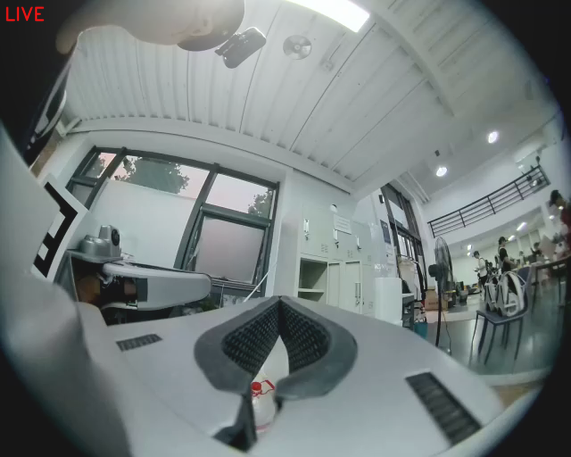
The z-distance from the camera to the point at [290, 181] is 1.7 m.
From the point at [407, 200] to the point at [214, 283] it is 6.8 m.
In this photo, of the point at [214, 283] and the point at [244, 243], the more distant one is the point at [244, 243].
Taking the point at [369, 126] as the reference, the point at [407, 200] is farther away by 3.1 m.
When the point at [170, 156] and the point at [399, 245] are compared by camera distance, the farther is the point at [399, 245].
